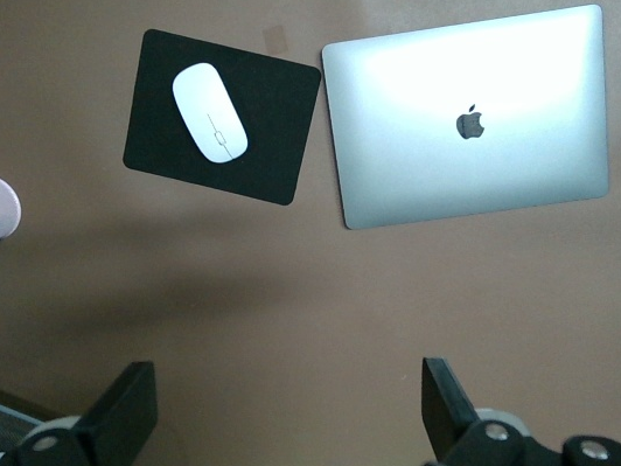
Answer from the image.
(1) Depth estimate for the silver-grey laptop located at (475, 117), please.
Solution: That's 49.9 cm.
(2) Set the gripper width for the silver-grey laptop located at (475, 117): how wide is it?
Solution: Something like 20.8 cm.
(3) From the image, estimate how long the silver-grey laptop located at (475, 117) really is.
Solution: My estimate is 30.0 cm.
